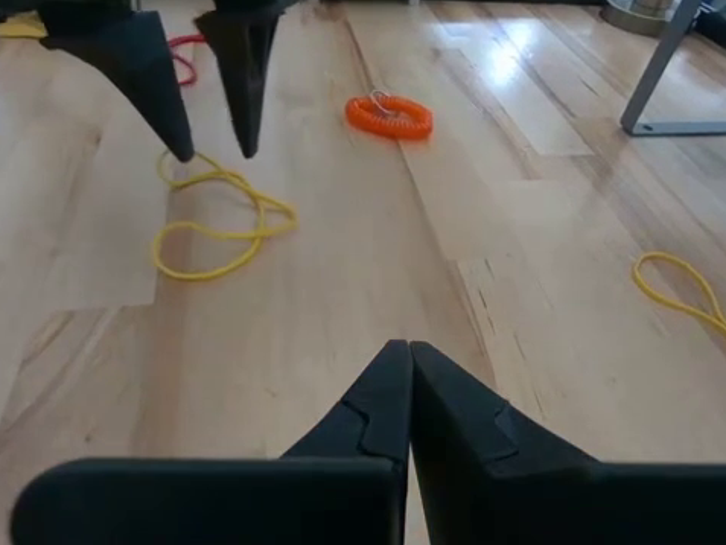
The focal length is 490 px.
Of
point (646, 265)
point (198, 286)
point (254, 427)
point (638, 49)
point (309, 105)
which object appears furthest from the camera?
point (638, 49)

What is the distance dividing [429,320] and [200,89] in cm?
25.4

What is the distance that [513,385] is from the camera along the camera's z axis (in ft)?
0.656

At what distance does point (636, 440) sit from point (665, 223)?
0.508 feet

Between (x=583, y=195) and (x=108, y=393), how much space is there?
27.3 centimetres

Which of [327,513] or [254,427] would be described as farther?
[254,427]

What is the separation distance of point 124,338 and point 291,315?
0.226 feet

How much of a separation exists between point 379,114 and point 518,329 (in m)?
0.188

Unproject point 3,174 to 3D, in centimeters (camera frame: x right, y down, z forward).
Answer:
(-19.8, -5.4, 27.3)

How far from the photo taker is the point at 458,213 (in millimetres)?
277

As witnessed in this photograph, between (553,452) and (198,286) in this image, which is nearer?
(553,452)

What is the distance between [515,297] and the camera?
234mm

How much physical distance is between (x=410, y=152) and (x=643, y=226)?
145mm

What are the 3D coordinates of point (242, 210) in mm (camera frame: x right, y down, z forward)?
(-64, -33, 266)

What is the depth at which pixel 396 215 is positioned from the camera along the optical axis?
272 mm

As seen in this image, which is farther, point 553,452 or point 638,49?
point 638,49

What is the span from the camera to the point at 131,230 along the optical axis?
0.249 meters

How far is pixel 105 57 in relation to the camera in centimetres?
22.0

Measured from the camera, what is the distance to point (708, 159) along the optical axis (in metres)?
0.343

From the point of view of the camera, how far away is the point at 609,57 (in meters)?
0.463

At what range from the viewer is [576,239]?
268 mm

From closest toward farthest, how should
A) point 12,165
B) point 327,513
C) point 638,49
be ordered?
1. point 327,513
2. point 12,165
3. point 638,49

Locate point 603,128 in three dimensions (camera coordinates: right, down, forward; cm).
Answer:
(17.8, -10.6, 36.2)
